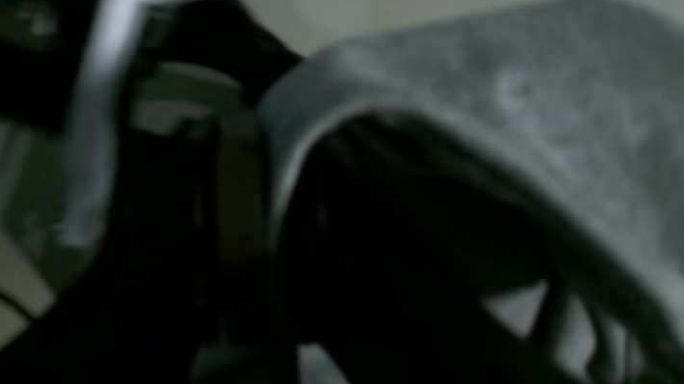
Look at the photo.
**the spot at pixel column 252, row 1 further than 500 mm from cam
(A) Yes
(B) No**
(B) No

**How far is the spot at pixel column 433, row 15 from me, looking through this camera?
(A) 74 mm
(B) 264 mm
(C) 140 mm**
(B) 264 mm

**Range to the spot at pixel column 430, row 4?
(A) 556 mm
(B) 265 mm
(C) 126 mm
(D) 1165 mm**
(B) 265 mm

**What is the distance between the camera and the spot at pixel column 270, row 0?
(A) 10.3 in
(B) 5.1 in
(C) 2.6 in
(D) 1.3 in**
(A) 10.3 in

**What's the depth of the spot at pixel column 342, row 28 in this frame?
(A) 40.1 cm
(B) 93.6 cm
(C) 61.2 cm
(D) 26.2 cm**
(D) 26.2 cm

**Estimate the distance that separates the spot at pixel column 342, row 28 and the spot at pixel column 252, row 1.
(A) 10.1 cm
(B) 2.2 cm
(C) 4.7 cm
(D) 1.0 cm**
(C) 4.7 cm

